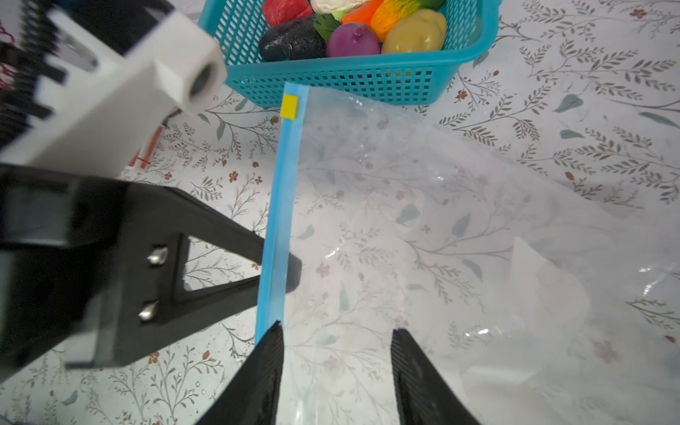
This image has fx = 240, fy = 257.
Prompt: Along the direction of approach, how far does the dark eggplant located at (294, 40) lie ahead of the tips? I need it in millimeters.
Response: 340mm

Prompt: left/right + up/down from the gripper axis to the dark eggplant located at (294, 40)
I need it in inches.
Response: Left by 2.3in, then up by 5.2in

